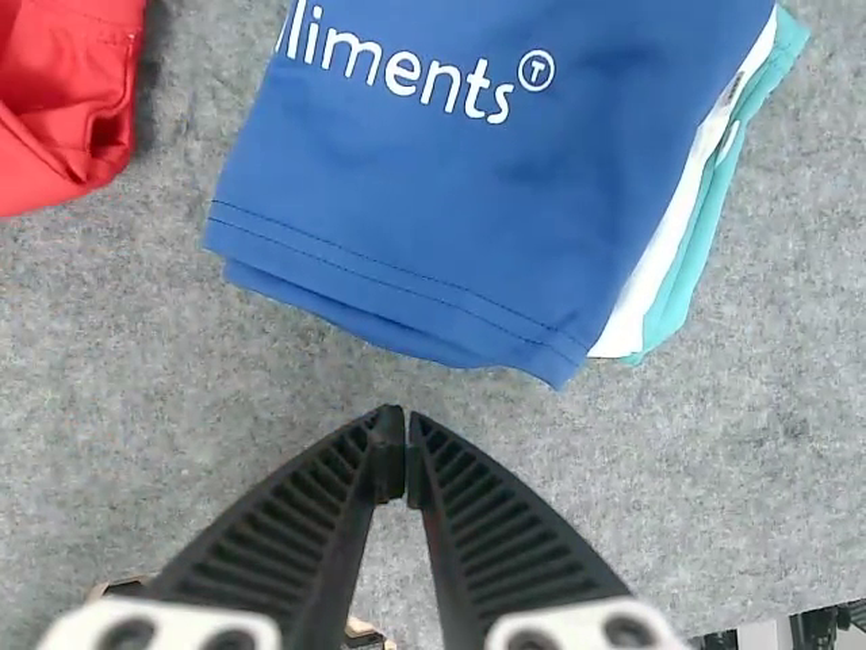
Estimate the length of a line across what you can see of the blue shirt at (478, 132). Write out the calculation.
Real size ≈ 17.5 cm
Endpoints: (275, 48), (715, 231)
Size in the image = sqrt((715 - 275)^2 + (231 - 48)^2) = 477 px
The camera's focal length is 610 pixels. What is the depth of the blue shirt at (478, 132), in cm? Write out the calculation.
Distance from the camera = focal length * real size / size in the image = 610 * 17.5 / 477 = 22.4 cm
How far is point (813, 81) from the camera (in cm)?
26.8
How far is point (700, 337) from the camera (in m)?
0.283
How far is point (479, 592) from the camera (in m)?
0.083
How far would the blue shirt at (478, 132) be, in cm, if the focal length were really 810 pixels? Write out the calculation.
Distance from the camera = focal length * real size / size in the image = 810 * 17.5 / 477 = 29.7 cm
